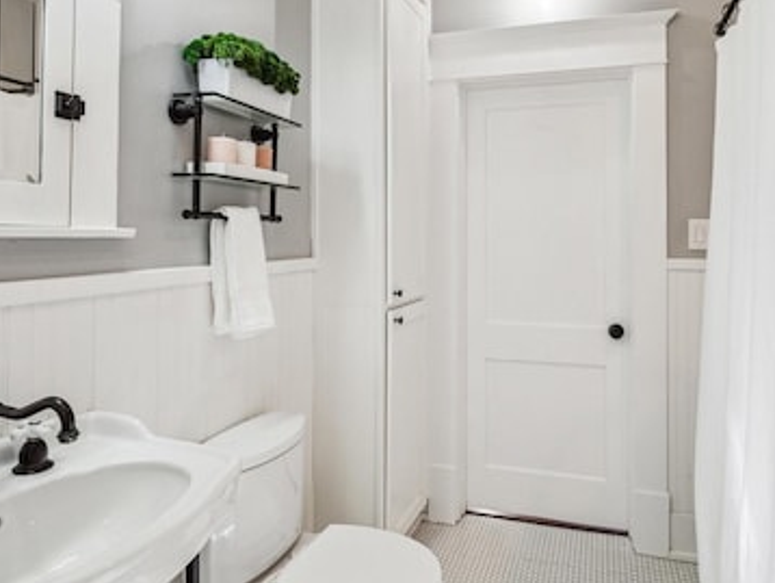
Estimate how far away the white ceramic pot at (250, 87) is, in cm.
145.6
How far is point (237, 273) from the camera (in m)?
1.554
